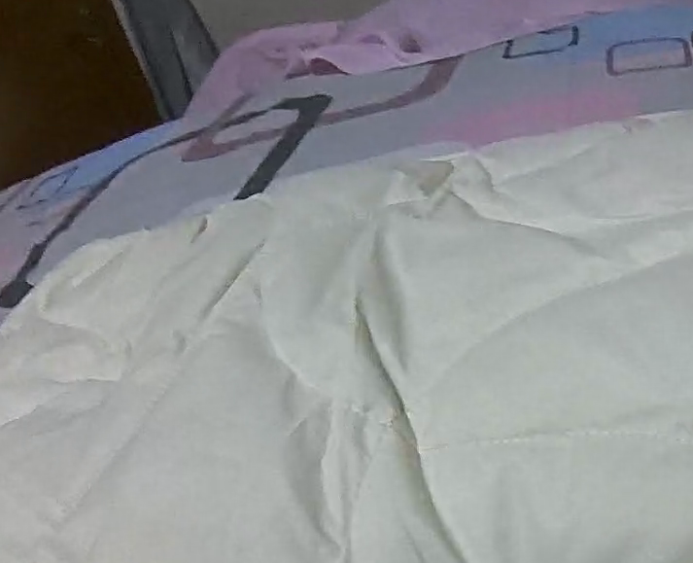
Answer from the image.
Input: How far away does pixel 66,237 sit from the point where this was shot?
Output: 0.65 meters
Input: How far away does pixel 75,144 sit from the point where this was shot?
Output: 2.26 meters
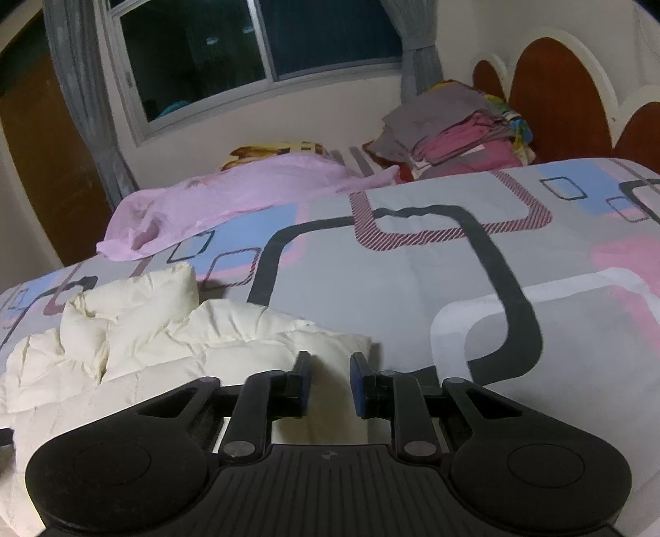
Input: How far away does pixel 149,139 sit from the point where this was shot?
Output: 1.43 meters
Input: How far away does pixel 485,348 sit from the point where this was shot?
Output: 0.20 meters
